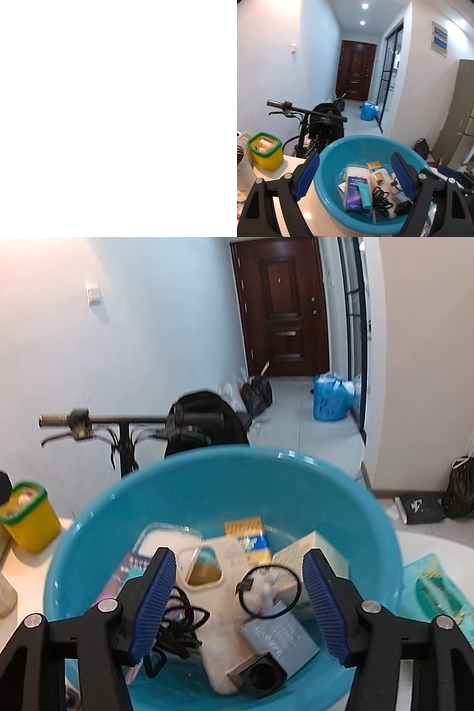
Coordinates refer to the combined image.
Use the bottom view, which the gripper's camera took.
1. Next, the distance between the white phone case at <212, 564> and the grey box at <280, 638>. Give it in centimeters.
9.4 cm.
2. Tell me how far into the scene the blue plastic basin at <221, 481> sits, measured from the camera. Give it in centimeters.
37.2 cm.
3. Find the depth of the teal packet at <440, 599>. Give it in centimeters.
18.4 cm.
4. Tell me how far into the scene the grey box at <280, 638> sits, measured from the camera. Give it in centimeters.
19.5 cm.
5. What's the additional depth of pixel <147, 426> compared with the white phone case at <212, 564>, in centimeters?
39.4 cm.
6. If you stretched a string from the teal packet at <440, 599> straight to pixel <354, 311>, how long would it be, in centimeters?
250.2 cm.
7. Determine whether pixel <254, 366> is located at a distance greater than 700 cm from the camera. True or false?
False.
